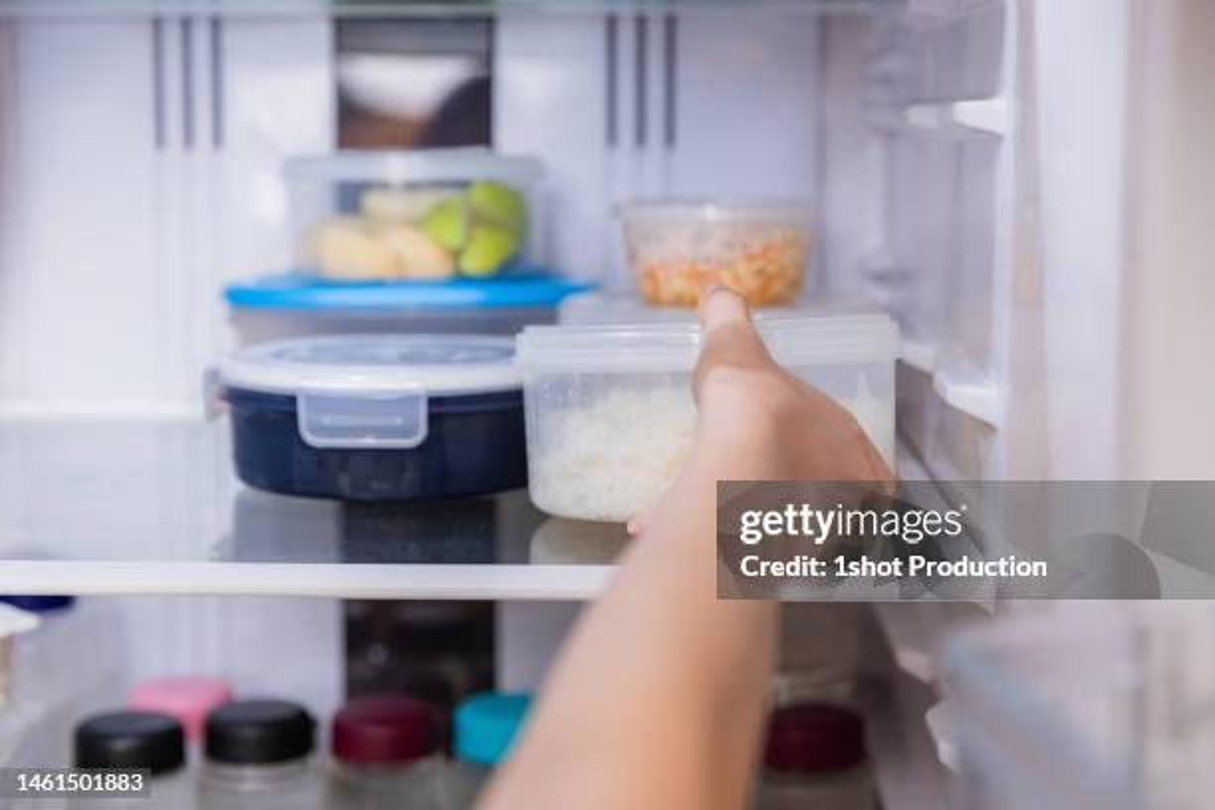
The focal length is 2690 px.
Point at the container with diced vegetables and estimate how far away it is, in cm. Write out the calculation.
Position in the image: (415, 215)
Edge pixels: (290, 213), (542, 217)
Span in pixels = √((542 - 290)² + (217 - 213)²) = 252 px
True span ≈ 12.9 cm
Distance from the camera = focal length · true span / span in pixels = 2690 · 12.9 / 252 = 137.7 cm
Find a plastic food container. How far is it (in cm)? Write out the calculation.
Position in the image: (650, 402)
Edge pixels: (531, 433), (896, 350)
Span in pixels = √((896 - 531)² + (433 - 350)²) = 374 px
True span ≈ 16.0 cm
Distance from the camera = focal length · true span / span in pixels = 2690 · 16.0 / 374 = 115.1 cm
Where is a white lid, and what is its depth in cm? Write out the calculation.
Position in the image: (685, 344)
Edge pixels: (519, 352), (896, 336)
Span in pixels = √((896 - 519)² + (352 - 336)²) = 377 px
True span ≈ 16.2 cm
Distance from the camera = focal length · true span / span in pixels = 2690 · 16.2 / 377 = 115.6 cm
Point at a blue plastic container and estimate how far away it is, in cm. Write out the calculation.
Position in the image: (396, 304)
Edge pixels: (233, 312), (590, 288)
Span in pixels = √((590 - 233)² + (312 - 288)²) = 358 px
True span ≈ 18.2 cm
Distance from the camera = focal length · true span / span in pixels = 2690 · 18.2 / 358 = 136.8 cm
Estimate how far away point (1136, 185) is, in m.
1.006
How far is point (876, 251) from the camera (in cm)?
144.2
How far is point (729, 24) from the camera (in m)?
1.447
